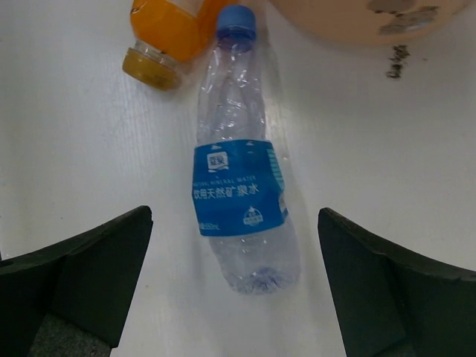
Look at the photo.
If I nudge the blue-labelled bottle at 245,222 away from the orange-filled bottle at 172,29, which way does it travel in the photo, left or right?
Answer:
right
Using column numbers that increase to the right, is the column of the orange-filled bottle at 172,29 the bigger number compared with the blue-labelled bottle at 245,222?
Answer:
no
